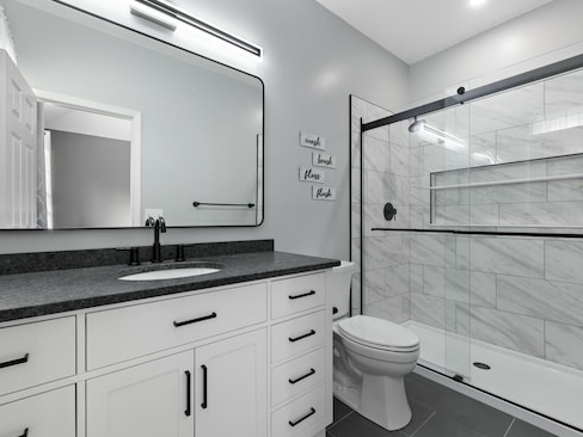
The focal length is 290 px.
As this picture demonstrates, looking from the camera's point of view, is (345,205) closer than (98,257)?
No

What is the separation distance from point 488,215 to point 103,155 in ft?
9.12

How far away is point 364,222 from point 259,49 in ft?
5.15

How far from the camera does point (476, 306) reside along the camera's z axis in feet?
8.22

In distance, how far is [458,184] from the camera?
2483mm

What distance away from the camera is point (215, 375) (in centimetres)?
106

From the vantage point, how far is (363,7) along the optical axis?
2.32 meters

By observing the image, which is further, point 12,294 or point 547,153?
point 547,153

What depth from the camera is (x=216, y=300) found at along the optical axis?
3.55 ft

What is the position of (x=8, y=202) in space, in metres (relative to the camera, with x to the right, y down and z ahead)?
(-1.12, -0.06, 1.12)

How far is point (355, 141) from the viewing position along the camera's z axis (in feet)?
8.31

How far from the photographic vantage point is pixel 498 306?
2412mm

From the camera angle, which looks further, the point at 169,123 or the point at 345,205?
the point at 345,205

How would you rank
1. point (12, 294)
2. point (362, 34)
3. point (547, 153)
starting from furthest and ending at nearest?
point (362, 34), point (547, 153), point (12, 294)

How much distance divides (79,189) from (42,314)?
75cm

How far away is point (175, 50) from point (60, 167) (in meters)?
0.84

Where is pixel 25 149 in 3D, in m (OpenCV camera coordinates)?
(-1.10, -0.28, 1.17)

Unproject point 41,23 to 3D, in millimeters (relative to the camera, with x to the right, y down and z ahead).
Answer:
(-1055, -818, 1214)

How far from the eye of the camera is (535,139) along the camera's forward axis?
2293mm

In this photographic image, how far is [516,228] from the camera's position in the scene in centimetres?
230

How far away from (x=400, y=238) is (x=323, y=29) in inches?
76.2

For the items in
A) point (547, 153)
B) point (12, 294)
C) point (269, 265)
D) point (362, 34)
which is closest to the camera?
point (12, 294)

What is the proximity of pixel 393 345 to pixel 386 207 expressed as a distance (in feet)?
4.82
